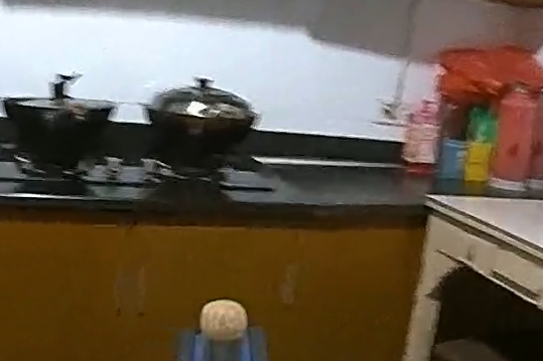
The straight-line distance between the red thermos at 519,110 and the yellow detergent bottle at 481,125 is 22.2 cm.
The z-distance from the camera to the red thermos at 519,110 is 190.9 cm.
